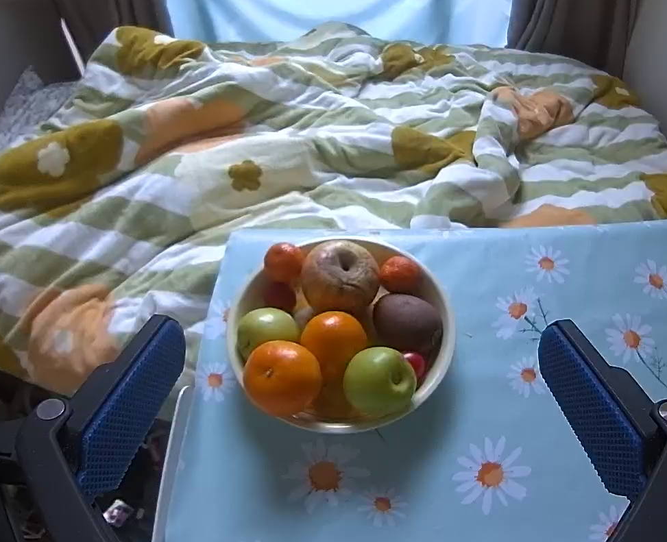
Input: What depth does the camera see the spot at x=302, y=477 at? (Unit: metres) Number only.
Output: 0.317
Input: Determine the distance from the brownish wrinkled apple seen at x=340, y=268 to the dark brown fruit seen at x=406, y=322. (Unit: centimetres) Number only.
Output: 7.4
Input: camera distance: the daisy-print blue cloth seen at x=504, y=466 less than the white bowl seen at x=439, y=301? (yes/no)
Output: yes
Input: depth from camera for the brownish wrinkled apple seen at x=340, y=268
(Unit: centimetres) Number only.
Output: 37.0
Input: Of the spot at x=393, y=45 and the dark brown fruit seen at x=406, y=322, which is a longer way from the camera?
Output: spot at x=393, y=45
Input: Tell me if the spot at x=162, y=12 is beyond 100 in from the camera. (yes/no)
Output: no
